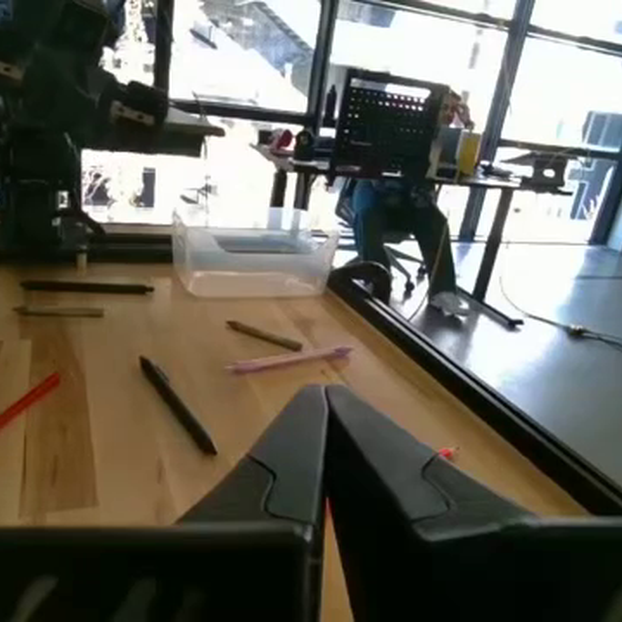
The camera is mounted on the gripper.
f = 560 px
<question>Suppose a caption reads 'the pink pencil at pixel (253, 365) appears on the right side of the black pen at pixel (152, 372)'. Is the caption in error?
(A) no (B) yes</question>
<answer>A</answer>
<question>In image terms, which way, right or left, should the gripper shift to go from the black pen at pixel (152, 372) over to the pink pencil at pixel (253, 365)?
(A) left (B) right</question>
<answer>B</answer>
